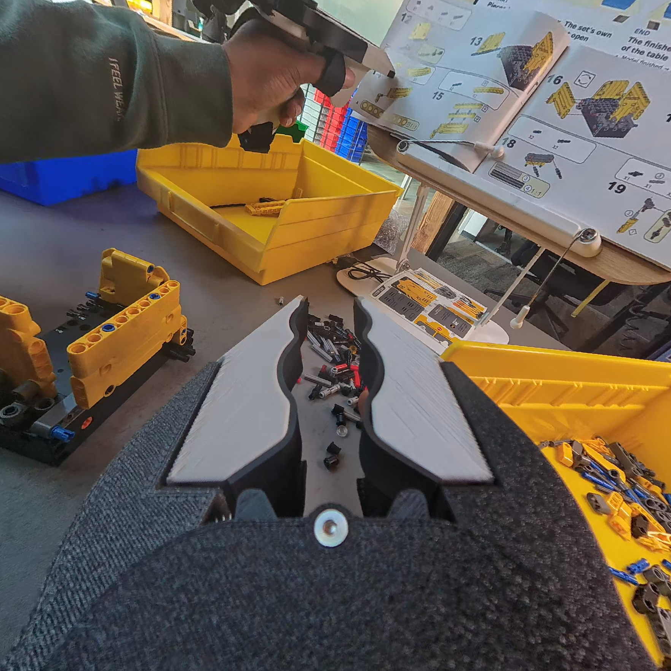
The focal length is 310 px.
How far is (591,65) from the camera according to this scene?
25.5cm

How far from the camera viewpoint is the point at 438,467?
0.066 meters

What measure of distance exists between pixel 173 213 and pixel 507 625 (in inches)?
15.67

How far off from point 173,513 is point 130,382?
16.6cm

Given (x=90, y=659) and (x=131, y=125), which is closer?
(x=90, y=659)

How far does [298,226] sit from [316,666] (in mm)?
311

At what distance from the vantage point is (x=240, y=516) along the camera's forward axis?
5.7 cm

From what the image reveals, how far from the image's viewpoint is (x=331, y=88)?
28.8 centimetres

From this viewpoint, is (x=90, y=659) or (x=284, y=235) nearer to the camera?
(x=90, y=659)

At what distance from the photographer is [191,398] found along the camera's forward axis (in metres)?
0.082

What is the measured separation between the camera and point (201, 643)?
4.1 centimetres

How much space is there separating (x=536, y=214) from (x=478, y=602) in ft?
0.976

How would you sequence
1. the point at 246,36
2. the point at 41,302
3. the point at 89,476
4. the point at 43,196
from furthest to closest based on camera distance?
the point at 43,196, the point at 246,36, the point at 41,302, the point at 89,476

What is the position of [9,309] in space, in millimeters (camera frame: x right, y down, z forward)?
(-136, -11, 127)

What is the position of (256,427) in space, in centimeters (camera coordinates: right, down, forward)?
(-1.9, 2.2, 7.4)

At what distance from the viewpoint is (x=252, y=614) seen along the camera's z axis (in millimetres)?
43

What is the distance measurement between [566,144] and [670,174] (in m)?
0.077

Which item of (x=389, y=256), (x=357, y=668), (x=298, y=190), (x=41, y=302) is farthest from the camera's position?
(x=298, y=190)

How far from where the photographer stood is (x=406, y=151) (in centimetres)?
31.1

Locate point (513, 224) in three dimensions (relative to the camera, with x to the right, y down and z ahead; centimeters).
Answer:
(16.7, -10.6, 28.8)

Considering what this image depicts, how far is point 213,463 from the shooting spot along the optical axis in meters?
0.066

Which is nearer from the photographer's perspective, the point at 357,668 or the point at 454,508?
the point at 357,668

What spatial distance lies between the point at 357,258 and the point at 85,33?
0.352m
